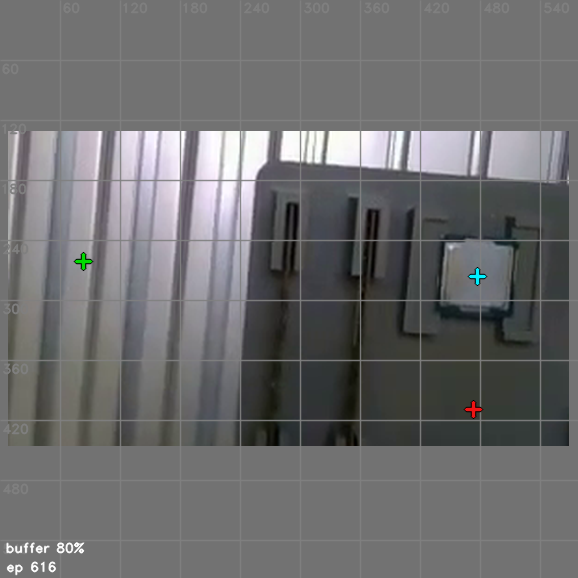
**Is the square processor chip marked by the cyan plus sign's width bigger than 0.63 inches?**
Yes

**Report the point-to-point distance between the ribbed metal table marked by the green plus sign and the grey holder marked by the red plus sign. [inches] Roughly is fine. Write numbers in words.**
Eight inches

